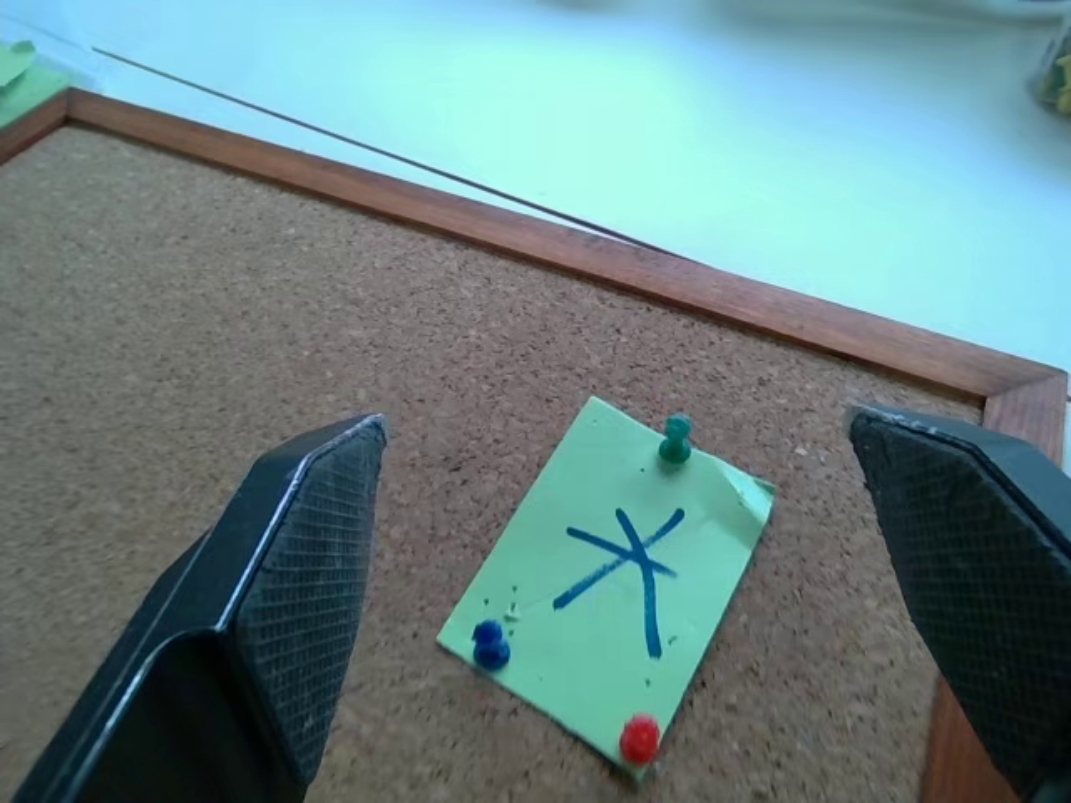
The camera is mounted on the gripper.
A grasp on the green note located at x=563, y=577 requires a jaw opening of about 5.2 cm.
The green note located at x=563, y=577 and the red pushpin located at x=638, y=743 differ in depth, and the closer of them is the red pushpin.
